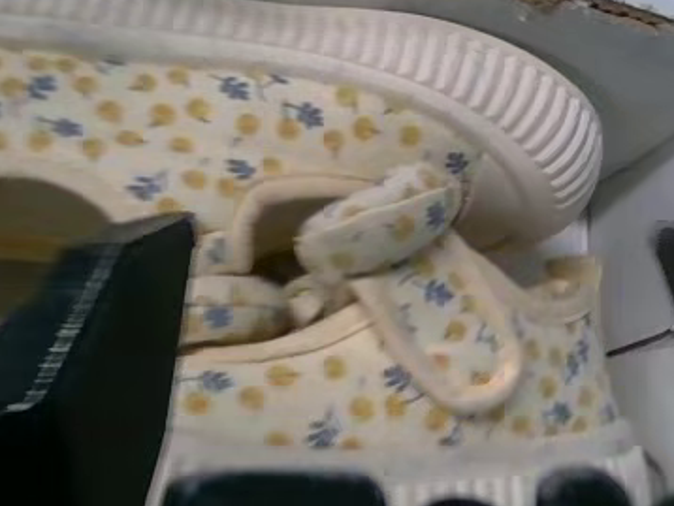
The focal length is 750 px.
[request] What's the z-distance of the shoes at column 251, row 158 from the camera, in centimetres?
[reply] Roughly 15.8 centimetres
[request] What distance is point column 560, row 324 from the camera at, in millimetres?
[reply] Roughly 174 millimetres
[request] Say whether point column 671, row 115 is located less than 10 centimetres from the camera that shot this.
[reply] No
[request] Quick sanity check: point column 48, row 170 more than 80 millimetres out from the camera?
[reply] Yes
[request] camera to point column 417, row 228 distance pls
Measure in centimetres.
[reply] Roughly 15.6 centimetres
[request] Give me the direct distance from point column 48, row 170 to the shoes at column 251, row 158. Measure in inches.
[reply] Roughly 1.6 inches
